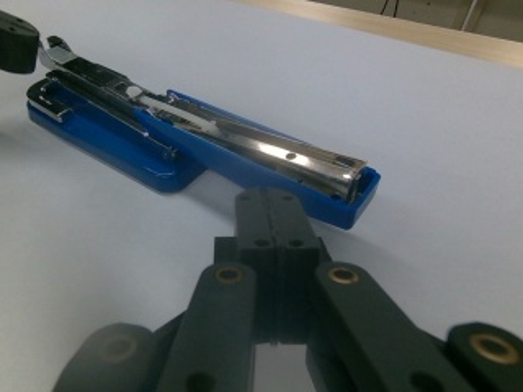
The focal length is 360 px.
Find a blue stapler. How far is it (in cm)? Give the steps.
Pixel: (165, 136)
Endpoints: (178, 191), (213, 106)
Span in the image = sqrt((213 - 178)**2 + (191 - 106)**2) = 92 px
Actual span ~ 4.4 cm
Distance = focal length * actual span / span in the image = 360 * 4.4 / 92 = 17.2 cm
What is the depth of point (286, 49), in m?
0.280
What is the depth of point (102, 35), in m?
0.315
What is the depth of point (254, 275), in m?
0.064
